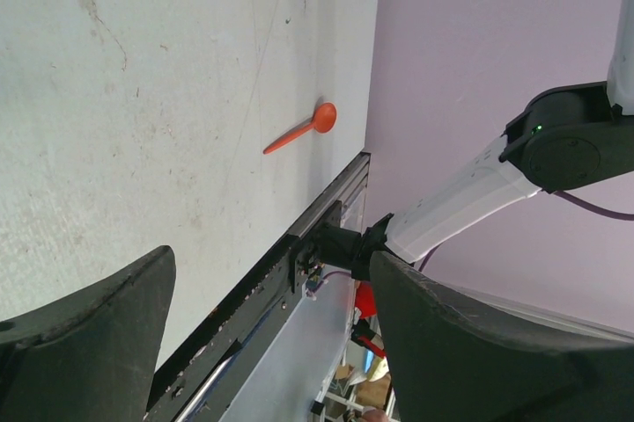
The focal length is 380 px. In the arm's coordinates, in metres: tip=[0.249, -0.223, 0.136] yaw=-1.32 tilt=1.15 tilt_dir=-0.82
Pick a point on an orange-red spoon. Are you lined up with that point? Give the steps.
Orange-red spoon: at (321, 123)
Where the gripper would land if lowered vertically: (58, 201)
Offset right in the picture ≈ 0.373 m
Offset up in the picture ≈ -0.024 m, after correcting for the viewing angle (in raw pixels, the point is above the landing spot)
Picture right, in the arm's axes = (cos(yaw), sin(yaw)) = (cos(-1.32), sin(-1.32)) = (0.248, -0.969)
Picture up, in the arm's axes = (-sin(yaw), cos(yaw)) = (0.969, 0.248)
Move = offset right × picture right + offset up × picture up = 0.373 × (0.248, -0.969) + (-0.024) × (0.969, 0.248) = (0.069, -0.367) m
New position = tip + move = (0.249, -0.223) + (0.069, -0.367) = (0.318, -0.590) m
Distance to move = √(0.069² + (-0.367)²) = 0.373 m
Lined up (within 0.02 m)? 0.373 ≥ 0.02, so no
